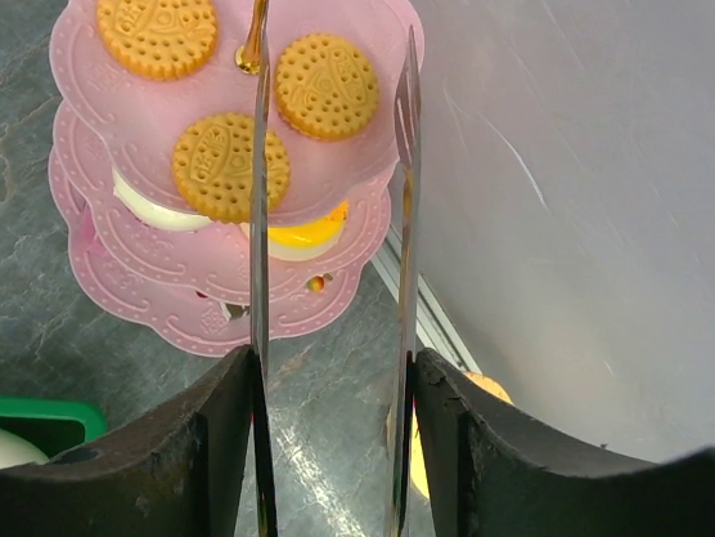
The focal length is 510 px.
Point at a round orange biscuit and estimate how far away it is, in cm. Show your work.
Pixel: (160, 32)
Edges: (100, 34), (216, 34)
Apparent size = 216 - 100 = 116 px
Physical size ≈ 4.6 cm
Distance from the camera = focal length × physical size / apparent size = 510 × 4.6 / 116 = 20.2 cm
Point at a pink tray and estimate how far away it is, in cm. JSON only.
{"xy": [138, 113], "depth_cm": 20.8}
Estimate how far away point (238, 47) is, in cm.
22.3
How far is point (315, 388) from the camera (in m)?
0.422
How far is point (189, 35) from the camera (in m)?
0.209
